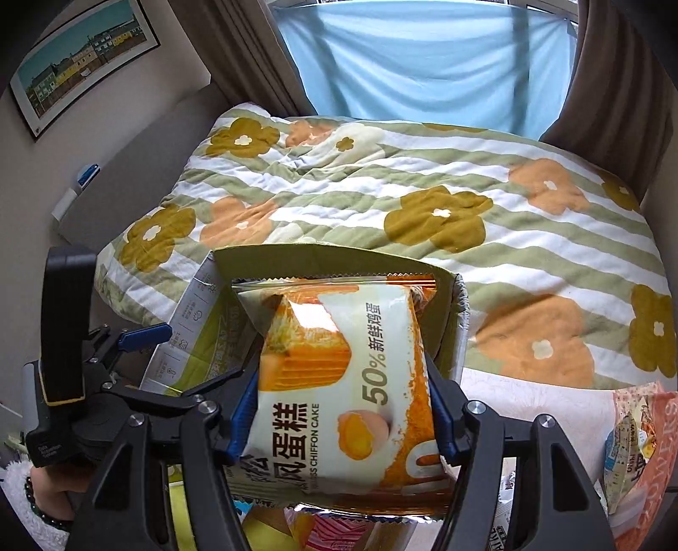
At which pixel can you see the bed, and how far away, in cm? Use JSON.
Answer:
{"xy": [466, 204], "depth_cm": 57.9}

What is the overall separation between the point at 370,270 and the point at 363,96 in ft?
4.038

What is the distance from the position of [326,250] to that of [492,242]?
0.468 metres

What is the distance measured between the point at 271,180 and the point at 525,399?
0.888 metres

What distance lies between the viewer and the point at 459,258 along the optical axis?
50.7cm

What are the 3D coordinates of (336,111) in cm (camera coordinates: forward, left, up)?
(114.4, 0.9, 93.6)

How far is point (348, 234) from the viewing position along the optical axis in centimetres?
61.3

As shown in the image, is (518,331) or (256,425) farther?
(518,331)

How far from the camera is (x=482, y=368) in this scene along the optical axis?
0.388 m

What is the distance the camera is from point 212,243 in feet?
2.257

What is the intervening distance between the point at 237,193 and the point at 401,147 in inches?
22.42

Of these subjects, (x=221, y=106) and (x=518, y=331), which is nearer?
(x=518, y=331)

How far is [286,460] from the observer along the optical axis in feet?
0.222

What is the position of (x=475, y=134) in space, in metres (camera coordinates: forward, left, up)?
(0.688, -0.472, 0.530)

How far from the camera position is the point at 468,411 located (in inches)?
2.80

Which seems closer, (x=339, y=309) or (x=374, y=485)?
(x=374, y=485)

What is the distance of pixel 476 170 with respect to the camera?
631 millimetres

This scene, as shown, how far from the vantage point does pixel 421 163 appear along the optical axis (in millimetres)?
707
